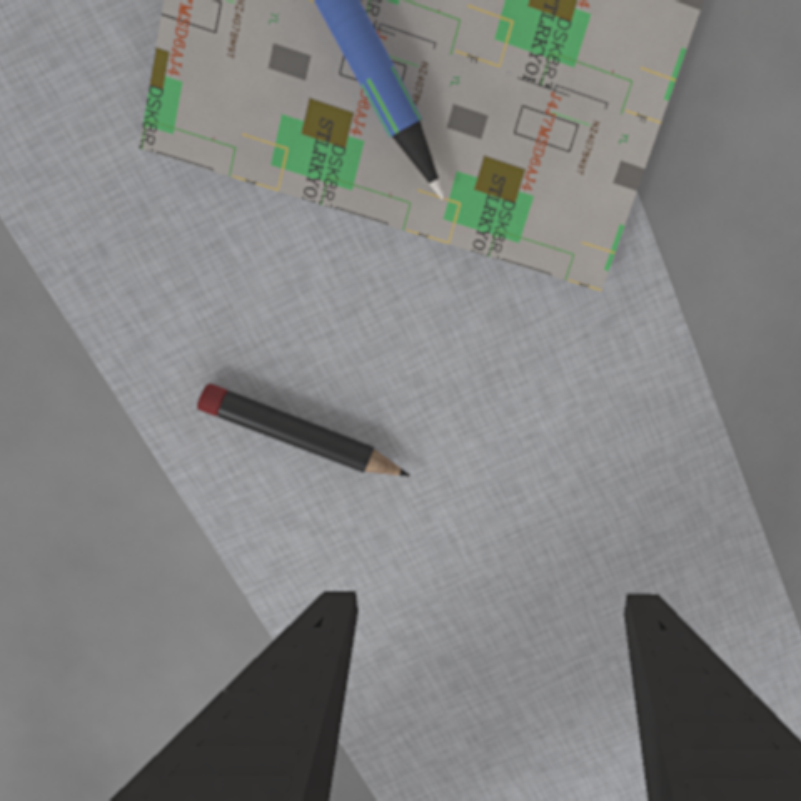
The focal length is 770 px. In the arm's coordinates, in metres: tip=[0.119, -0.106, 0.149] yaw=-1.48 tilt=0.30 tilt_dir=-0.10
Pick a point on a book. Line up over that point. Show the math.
Book: at (484, 97)
Going straight down, the gripper lands at: (464, 307)
Offset right in the picture: about 0.007 m
Offset up in the picture: about 0.082 m
Picture right, in the arm's axes = (cos(yaw), sin(yaw)) = (cos(-1.48), sin(-1.48)) = (0.091, -0.996)
Picture up, in the arm's axes = (-sin(yaw), cos(yaw)) = (0.996, 0.091)
Move = offset right * picture right + offset up * picture up = 0.007 * (0.091, -0.996) + 0.082 * (0.996, 0.091) = (0.082, 0.000) m
New position = tip + move = (0.119, -0.106) + (0.082, 0.000) = (0.201, -0.106) m
Length of the move = sqrt(0.082^2 + 0.000^2) = 0.082 m
Lined up before moving (within 0.02 m)? 0.082 >= 0.02, so no
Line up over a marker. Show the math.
Marker: at (294, 431)
Going straight down, the gripper lands at: (464, 307)
Offset right in the picture: about -0.071 m
Offset up in the picture: about -0.051 m
Picture right, in the arm's axes = (cos(yaw), sin(yaw)) = (cos(-1.48), sin(-1.48)) = (0.091, -0.996)
Picture up, in the arm's axes = (-sin(yaw), cos(yaw)) = (0.996, 0.091)
Move = offset right * picture right + offset up * picture up = -0.071 * (0.091, -0.996) + (-0.051) * (0.996, 0.091) = (-0.057, 0.066) m
New position = tip + move = (0.119, -0.106) + (-0.057, 0.066) = (0.062, -0.040) m
Length of the move = sqrt((-0.057)^2 + 0.066^2) = 0.087 m
Lined up before moving (within 0.02 m)? 0.087 >= 0.02, so no
